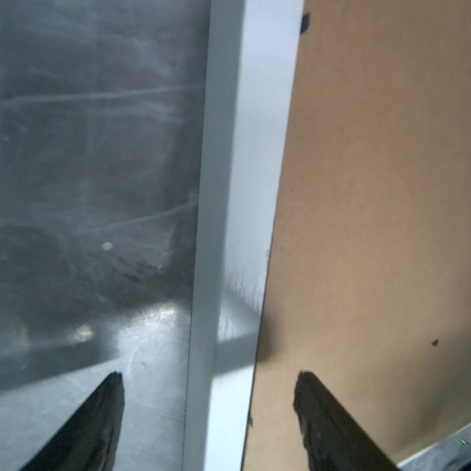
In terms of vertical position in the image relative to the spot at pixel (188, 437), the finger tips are further up.
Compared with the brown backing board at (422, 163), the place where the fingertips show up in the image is lower.
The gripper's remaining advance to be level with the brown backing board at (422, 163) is 2in.
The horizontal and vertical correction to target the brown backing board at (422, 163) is 3in to the right and 3in up.
